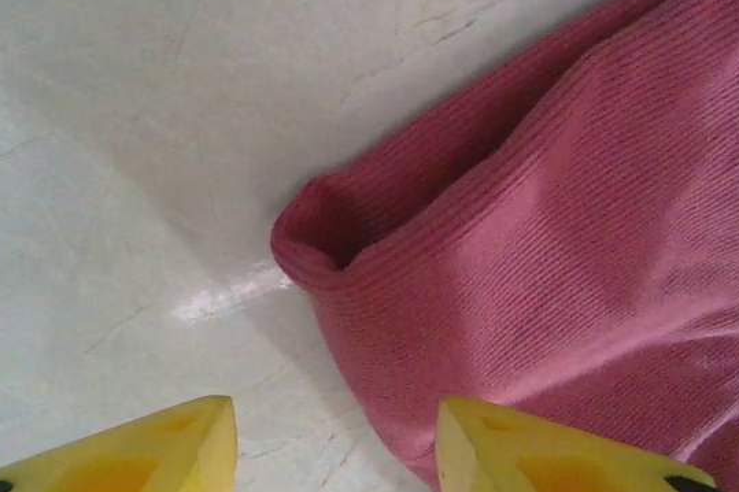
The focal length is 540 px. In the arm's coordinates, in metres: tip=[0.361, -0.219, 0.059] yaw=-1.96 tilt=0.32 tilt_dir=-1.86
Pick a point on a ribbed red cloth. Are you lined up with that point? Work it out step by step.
Ribbed red cloth: pixel (554, 250)
Going straight down, the gripper lands at: (284, 308)
Error right in the picture: about 0.061 m
Error up in the picture: about 0.013 m
Picture right, in the arm's axes = (cos(yaw), sin(yaw)) = (cos(-1.96), sin(-1.96)) = (-0.379, -0.925)
Picture up, in the arm's axes = (-sin(yaw), cos(yaw)) = (0.925, -0.379)
Move = error right * picture right + error up * picture up = 0.061 * (-0.379, -0.925) + 0.013 * (0.925, -0.379) = (-0.011, -0.061) m
Target = tip + move = (0.361, -0.219) + (-0.011, -0.061) = (0.350, -0.280) m
Distance to move = sqrt((-0.011)^2 + (-0.061)^2) = 0.062 m
Lined up (within 0.02 m)? 0.062 >= 0.02, so no
